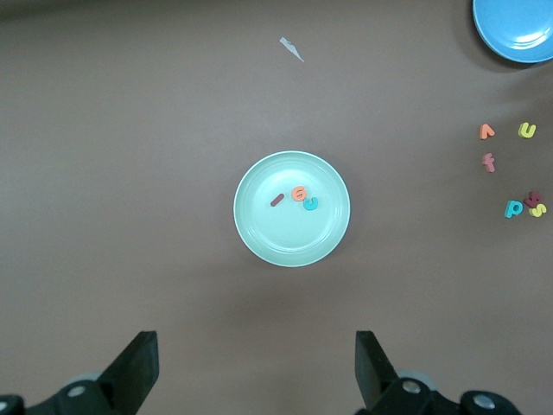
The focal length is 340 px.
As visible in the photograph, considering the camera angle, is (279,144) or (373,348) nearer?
(373,348)

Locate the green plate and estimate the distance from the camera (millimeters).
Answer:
(269, 234), 587 millimeters

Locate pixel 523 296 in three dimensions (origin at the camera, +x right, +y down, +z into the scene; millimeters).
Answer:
(452, 157, 614)

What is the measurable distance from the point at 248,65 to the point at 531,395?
0.802 meters

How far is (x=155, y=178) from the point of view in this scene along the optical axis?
58.3cm

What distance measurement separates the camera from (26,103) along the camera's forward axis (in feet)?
1.858

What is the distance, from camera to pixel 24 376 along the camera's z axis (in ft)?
2.016

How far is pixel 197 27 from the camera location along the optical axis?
1.833 ft

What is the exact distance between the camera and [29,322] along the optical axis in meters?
0.605

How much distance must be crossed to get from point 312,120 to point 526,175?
0.396 m

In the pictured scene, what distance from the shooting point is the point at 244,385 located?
0.623 meters

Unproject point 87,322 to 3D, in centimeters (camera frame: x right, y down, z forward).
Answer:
(-35.0, 20.4, 60.7)

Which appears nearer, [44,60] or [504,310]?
[44,60]

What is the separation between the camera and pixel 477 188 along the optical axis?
59.4cm

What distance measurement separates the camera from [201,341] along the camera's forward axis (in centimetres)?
61.3

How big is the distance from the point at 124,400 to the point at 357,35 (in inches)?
23.90

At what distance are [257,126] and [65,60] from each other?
0.341m

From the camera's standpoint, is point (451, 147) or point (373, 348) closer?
point (373, 348)
